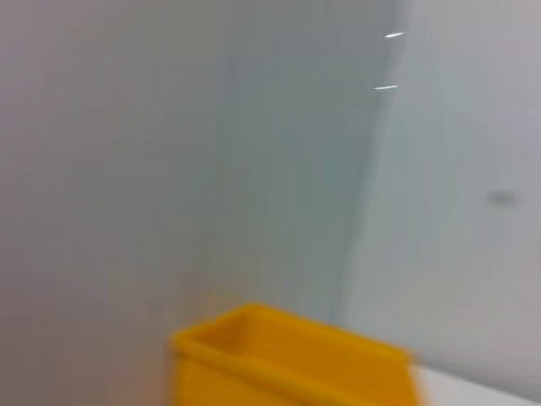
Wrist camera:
Question: From where this photo was taken, how far away is the yellow trash can @ x=287, y=364? Tell me briefly.
Answer: About 55.6 cm from the camera.

Question: What's the camera's distance to the point at x=32, y=92? Tell me briefly.
Answer: It's about 29.5 cm away.

Question: From the camera, how far is the point at x=179, y=28? Tell me briefly.
Answer: Depth: 38.2 cm.

Question: Work out how far the point at x=519, y=136 is from the camera's viewpoint. Tell me briefly.
Answer: 71.6 cm.

Question: Is the point at x=307, y=13 more than 20 cm from where the picture was taken? Answer yes or no.
Answer: yes

